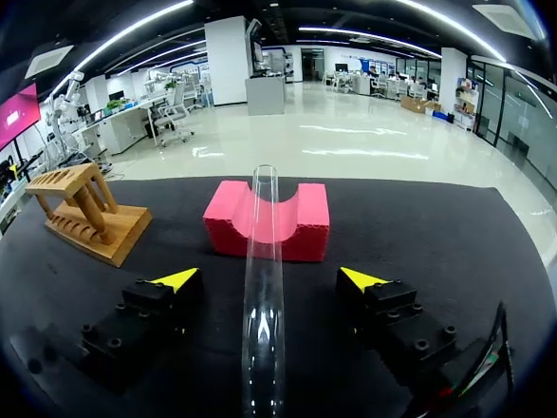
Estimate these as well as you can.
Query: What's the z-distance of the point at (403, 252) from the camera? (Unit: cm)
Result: About 13.7 cm
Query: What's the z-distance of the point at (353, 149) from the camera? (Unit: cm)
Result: About 220.7 cm
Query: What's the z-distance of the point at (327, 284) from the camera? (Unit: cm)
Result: About 12.3 cm
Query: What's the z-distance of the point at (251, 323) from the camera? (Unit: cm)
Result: About 8.0 cm
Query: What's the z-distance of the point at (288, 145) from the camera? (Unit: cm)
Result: About 229.8 cm
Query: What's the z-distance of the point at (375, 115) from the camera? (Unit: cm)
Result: About 340.7 cm
